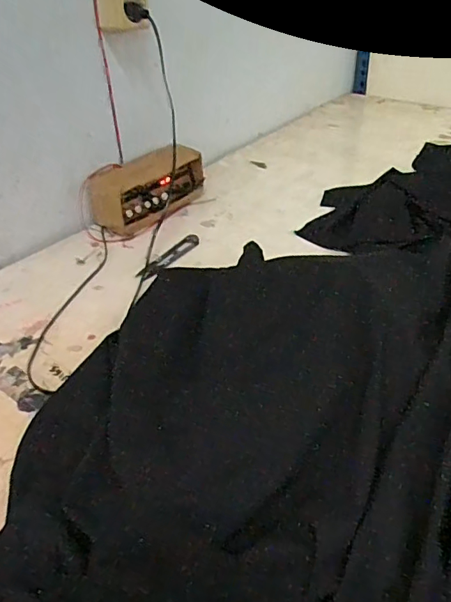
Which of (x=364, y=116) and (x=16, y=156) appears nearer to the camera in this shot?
(x=16, y=156)

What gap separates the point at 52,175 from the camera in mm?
699

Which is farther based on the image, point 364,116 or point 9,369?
point 364,116

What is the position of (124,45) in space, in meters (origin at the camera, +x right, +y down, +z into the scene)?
(-0.143, -0.361, 0.692)

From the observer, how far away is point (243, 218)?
77.1 cm

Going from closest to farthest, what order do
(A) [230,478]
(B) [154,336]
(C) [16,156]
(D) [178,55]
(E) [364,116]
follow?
(A) [230,478], (B) [154,336], (C) [16,156], (D) [178,55], (E) [364,116]

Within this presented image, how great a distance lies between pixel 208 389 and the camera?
16.87 inches

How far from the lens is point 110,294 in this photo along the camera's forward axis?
0.626 meters

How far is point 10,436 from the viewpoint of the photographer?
0.480 meters

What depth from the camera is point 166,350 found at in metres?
0.470

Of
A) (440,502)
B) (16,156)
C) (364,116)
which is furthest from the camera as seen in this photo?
(364,116)

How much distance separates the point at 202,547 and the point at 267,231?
0.483 meters

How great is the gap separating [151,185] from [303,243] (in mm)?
248

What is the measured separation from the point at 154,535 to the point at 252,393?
0.132m

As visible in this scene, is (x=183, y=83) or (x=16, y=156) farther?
(x=183, y=83)

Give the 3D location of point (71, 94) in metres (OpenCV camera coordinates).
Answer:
(-0.210, -0.282, 0.674)

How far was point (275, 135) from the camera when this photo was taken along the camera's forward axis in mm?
1036

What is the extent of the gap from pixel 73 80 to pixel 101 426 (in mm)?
488

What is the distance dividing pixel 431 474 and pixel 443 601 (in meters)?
0.082

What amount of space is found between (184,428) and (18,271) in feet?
1.271

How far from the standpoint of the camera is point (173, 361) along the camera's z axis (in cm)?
45.6

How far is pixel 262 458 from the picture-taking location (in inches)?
15.21

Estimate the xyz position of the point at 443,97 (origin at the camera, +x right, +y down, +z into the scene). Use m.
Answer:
(0.544, -0.508, 1.199)
